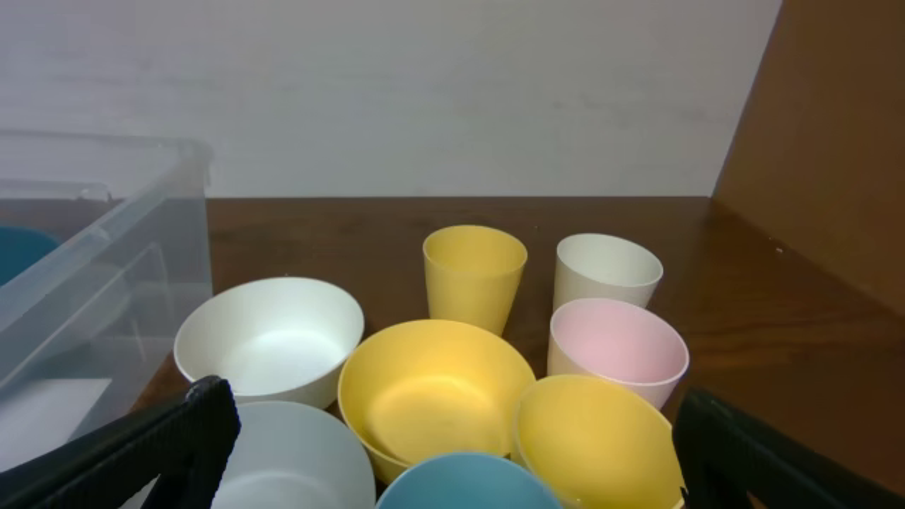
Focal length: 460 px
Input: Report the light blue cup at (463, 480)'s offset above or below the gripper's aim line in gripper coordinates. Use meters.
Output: 0.10 meters down
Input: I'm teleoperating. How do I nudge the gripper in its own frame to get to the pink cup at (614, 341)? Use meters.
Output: 0.11 meters right; 0.11 meters down; 0.18 meters forward
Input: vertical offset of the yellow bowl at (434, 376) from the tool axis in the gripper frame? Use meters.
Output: 0.15 meters down
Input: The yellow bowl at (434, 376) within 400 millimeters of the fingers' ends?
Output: yes
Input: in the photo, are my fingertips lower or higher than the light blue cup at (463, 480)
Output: higher
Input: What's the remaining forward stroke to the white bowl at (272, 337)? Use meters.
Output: 0.22 meters
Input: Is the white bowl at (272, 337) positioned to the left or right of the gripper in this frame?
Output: left
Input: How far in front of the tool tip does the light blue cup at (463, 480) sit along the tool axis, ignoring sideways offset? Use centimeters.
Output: 6 centimeters
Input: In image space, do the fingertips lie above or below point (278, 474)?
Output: above
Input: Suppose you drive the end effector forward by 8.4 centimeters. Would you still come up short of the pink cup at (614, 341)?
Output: yes
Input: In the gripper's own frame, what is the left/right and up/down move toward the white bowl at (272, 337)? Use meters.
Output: 0.14 meters left; 0.14 meters down
